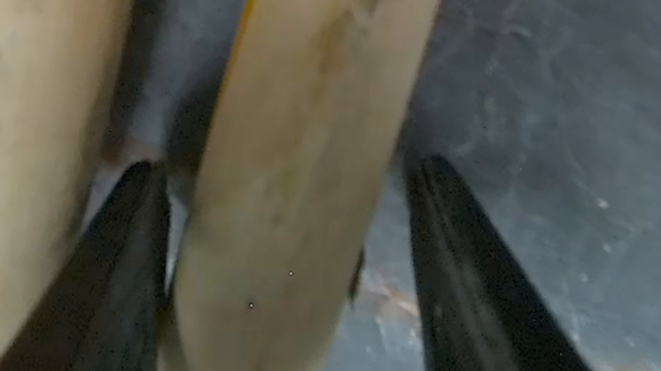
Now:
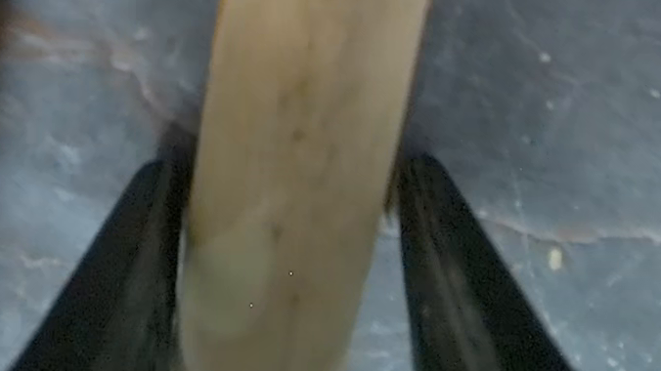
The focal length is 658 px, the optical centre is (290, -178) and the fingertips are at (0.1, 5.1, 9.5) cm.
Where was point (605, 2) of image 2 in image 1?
[659, 157]
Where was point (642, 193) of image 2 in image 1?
out of view
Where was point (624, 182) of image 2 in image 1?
out of view
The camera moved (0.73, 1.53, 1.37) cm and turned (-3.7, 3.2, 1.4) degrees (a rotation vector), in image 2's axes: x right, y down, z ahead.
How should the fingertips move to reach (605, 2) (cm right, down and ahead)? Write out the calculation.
Same point in image 1: (659, 157)
Lens distortion: small, but non-square pixels can throw off triangulation
Depth ≈ 8.5 cm
Right of the camera = (x - centre x) * depth / focal length = (605 - 290) * 8.5 / 658 = 4.1 cm
Down from the camera = (y - centre y) * depth / focal length = (2 - (-178)) * 8.5 / 658 = 2.3 cm
Offset = (right, down, depth) - fingertips = (4.1, 2.3, 8.5) - (0.1, 5.1, 9.5) = (4.0, -2.8, -1.0) cm
Would the fingertips close on that exact spot? no
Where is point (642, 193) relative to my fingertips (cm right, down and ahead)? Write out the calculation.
Same point in image 1: out of view, so can't triangulate
Depth ≈ 9.5 cm
Right of the camera ≈ 5.1 cm
Down from the camera ≈ 5.0 cm
Offset = (right, down, depth) - fingertips = (5.1, 5.0, 9.5) - (0.1, 5.1, 9.5) = (5.0, -0.1, 0.0) cm
Would the fingertips close on that exact spot? no
